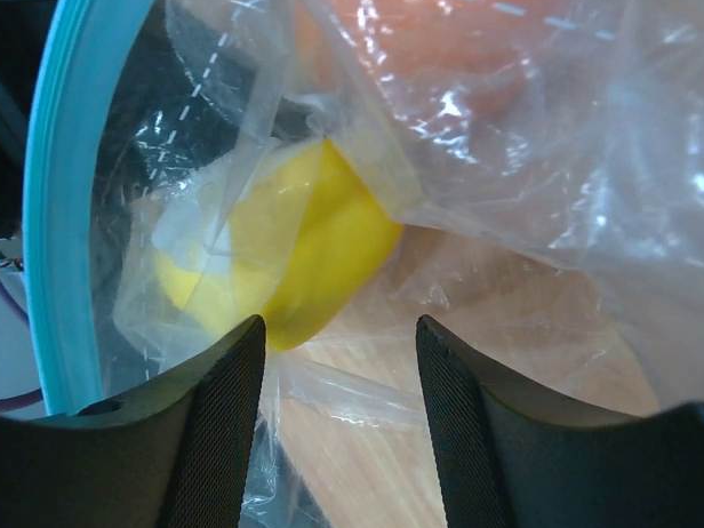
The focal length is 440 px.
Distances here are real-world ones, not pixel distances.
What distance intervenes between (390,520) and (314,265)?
0.163 m

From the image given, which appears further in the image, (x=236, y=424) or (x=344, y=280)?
(x=344, y=280)

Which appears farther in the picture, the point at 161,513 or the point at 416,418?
the point at 416,418

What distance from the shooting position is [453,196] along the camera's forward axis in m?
0.165

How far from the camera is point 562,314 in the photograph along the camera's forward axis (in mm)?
168

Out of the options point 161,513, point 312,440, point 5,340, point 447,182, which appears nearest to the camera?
point 161,513

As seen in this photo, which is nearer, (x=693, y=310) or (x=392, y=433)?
(x=693, y=310)

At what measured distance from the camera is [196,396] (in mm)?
83

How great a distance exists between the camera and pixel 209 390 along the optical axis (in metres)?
0.089

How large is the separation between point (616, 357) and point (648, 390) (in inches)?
0.63

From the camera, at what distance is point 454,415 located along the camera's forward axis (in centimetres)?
10.1

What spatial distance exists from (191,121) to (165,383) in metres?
0.091

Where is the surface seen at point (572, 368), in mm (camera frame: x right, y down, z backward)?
(85, 40, -171)

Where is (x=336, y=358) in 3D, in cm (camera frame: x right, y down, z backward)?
(-0.8, 4.7, -22.0)

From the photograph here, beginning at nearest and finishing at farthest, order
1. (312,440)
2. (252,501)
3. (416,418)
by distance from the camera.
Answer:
(416,418) < (312,440) < (252,501)

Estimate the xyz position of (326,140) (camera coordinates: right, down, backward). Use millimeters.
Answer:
(-8, -40, -144)

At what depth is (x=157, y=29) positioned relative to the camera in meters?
0.121

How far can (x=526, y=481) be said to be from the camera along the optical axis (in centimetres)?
6.2

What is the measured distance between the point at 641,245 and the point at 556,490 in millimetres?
118

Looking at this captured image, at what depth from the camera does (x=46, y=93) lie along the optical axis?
0.101 metres

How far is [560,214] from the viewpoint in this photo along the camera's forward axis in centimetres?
15.6

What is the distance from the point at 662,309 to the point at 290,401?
17.6cm

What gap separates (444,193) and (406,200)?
15 millimetres
